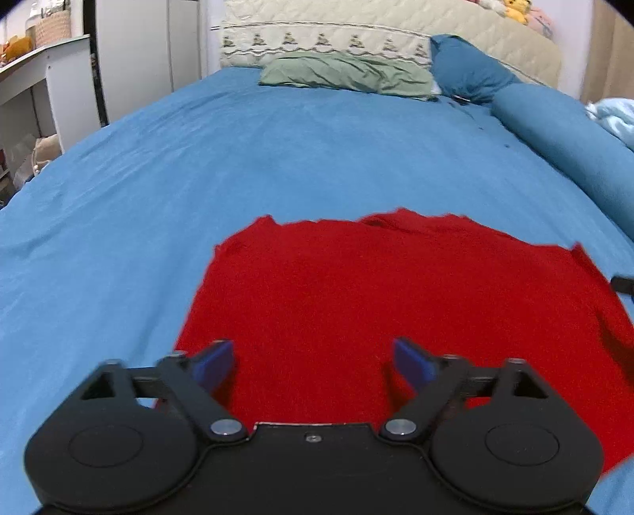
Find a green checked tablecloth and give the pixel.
not in frame

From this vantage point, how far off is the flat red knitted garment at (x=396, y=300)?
about 20.3 centimetres

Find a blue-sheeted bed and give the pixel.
(x=277, y=158)

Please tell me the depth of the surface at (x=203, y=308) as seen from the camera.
about 18.8 centimetres

